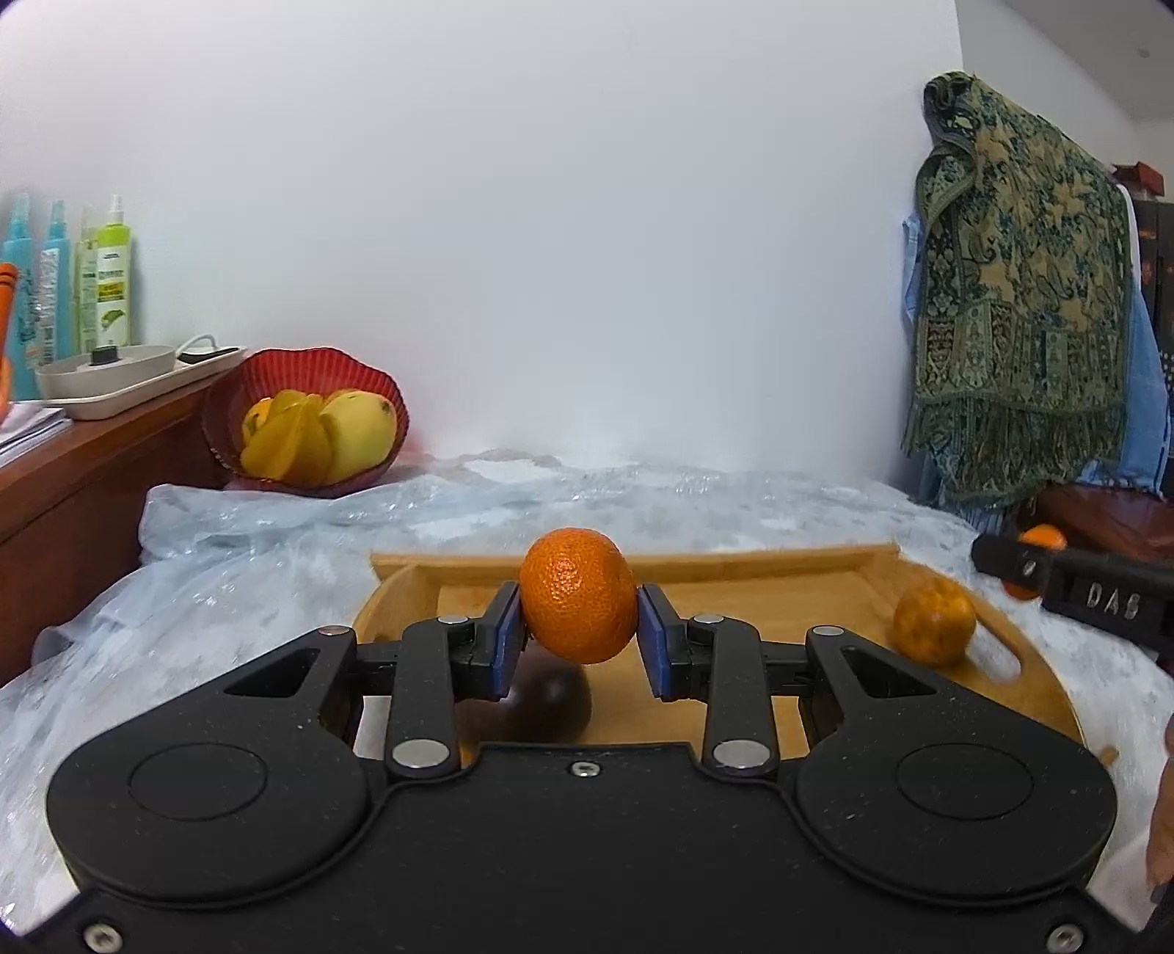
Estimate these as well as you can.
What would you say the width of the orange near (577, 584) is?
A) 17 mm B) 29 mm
B) 29 mm
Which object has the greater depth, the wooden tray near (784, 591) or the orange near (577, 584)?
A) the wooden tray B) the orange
A) the wooden tray
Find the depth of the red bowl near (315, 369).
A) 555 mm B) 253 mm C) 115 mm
A) 555 mm
